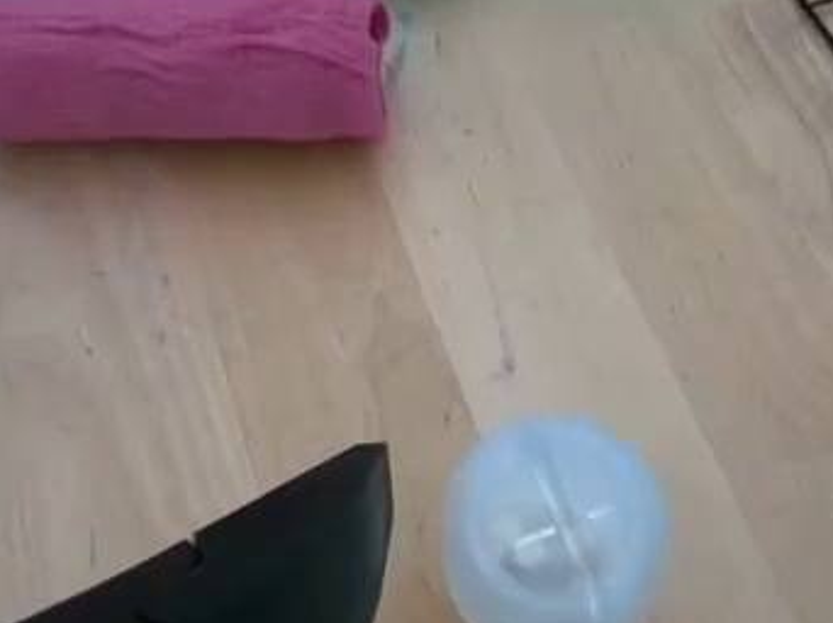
How far in the gripper's pointing direction does the pink roll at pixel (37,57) lie beyond the fingertips?
82 mm or so.
which way in the cam pic up or down so the jaws face the pink roll
Camera frame says up.
teleop check: sideways distance from claw to the pink roll?
Something like 117 mm to the left.
